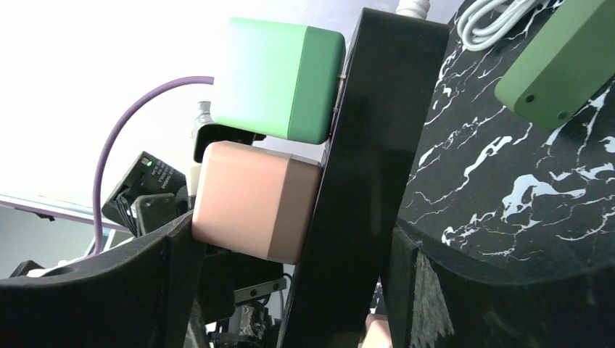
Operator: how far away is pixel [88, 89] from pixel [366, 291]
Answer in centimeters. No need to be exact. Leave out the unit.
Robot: 59
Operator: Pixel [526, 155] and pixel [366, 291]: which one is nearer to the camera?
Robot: pixel [366, 291]
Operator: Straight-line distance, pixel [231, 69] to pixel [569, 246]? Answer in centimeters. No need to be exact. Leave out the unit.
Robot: 22
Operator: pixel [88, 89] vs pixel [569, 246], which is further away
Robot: pixel [88, 89]
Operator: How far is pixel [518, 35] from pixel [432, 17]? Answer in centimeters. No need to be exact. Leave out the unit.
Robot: 16
